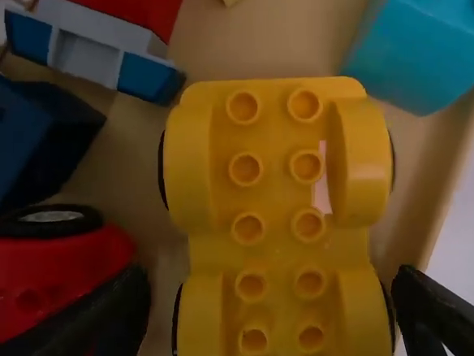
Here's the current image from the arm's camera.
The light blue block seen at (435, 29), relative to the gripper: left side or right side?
right
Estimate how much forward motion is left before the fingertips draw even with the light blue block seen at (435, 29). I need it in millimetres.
15
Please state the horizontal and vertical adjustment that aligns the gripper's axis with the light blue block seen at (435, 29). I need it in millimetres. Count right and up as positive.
[41, 69]
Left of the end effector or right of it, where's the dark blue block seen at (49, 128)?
left
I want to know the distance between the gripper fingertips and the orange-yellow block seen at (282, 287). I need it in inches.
0.6
